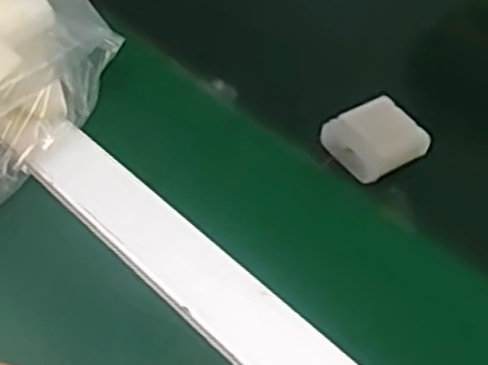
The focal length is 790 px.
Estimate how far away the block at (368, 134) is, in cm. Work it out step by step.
Opposite edges: (336, 160), (414, 120)
Real size ≈ 5.1 cm
Apparent size = √((414 - 336)² + (160 - 120)²) = 88 px
Distance from the camera = focal length · real size / apparent size = 790 · 5.1 / 88 = 45.8 cm
